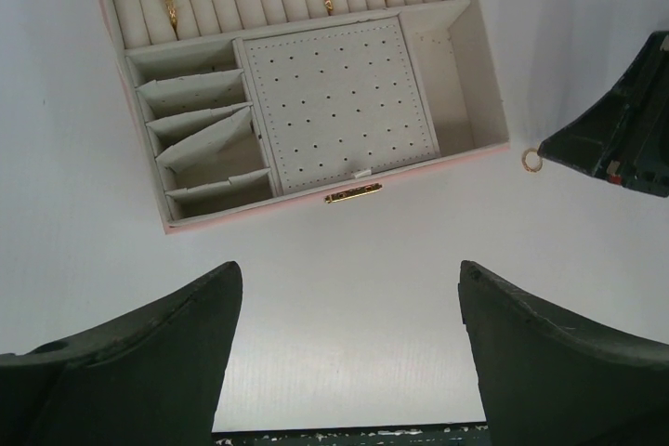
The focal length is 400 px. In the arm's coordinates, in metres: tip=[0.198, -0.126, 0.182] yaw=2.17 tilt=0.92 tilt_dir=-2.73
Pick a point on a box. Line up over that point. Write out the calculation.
Box: at (292, 111)
Spot straight below the gripper: (298, 249)
Offset right in the image ≈ -0.012 m
Offset up in the image ≈ 0.088 m
Image right, in the arm's axes = (cos(yaw), sin(yaw)) = (cos(2.17), sin(2.17)) = (-0.564, 0.826)
Image up, in the arm's axes = (-sin(yaw), cos(yaw)) = (-0.826, -0.564)
Move = offset right × image right + offset up × image up = -0.012 × (-0.564, 0.826) + 0.088 × (-0.826, -0.564) = (-0.066, -0.060) m
Target = tip + move = (0.198, -0.126) + (-0.066, -0.060) = (0.132, -0.186) m
Length of the move = √((-0.066)² + (-0.060)²) = 0.089 m
Lined up before the move (within 0.02 m)? 0.089 ≥ 0.02, so no
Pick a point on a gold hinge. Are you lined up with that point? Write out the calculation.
Gold hinge: at (369, 190)
Spot straight below the gripper: (298, 249)
Offset right in the image ≈ 0.037 m
Offset up in the image ≈ 0.041 m
Image right, in the arm's axes = (cos(yaw), sin(yaw)) = (cos(2.17), sin(2.17)) = (-0.564, 0.826)
Image up, in the arm's axes = (-sin(yaw), cos(yaw)) = (-0.826, -0.564)
Move = offset right × image right + offset up × image up = 0.037 × (-0.564, 0.826) + 0.041 × (-0.826, -0.564) = (-0.055, 0.007) m
Target = tip + move = (0.198, -0.126) + (-0.055, 0.007) = (0.143, -0.119) m
Length of the move = √((-0.055)² + 0.007²) = 0.055 m
Lined up (within 0.02 m)? 0.055 ≥ 0.02, so no
